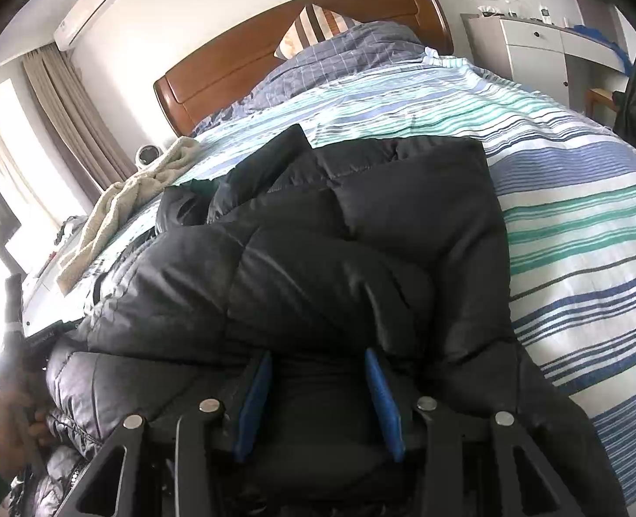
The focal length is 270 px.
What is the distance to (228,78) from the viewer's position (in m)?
1.29

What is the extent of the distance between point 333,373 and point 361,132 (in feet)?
1.09

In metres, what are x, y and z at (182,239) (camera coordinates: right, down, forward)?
(-0.074, -0.011, 0.133)

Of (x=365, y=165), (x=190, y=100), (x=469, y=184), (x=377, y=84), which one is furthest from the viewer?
(x=190, y=100)

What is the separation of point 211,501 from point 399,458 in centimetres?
4.8

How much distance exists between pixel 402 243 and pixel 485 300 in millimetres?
49

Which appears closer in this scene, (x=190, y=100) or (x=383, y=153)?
(x=383, y=153)

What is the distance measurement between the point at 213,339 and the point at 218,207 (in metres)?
0.16

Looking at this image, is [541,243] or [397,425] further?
[541,243]

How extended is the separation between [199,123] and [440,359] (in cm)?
182.4

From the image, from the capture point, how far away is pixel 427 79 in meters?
0.54

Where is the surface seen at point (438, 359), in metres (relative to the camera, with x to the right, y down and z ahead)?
(0.050, 0.041, 0.098)

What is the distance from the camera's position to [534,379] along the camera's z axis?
74 mm

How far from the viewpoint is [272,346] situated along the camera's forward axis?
0.354ft

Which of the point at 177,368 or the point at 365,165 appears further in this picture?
the point at 365,165

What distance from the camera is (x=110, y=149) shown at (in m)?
1.64

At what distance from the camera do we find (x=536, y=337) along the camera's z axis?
0.09m

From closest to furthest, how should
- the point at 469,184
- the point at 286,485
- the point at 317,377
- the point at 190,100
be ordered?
1. the point at 286,485
2. the point at 317,377
3. the point at 469,184
4. the point at 190,100

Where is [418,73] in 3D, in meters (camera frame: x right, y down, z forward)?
(0.310, -0.587, 0.649)

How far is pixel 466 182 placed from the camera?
13.5 centimetres

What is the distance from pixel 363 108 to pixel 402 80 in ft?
0.91

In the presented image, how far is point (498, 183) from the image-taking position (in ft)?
0.54

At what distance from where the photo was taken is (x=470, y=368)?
0.09 meters
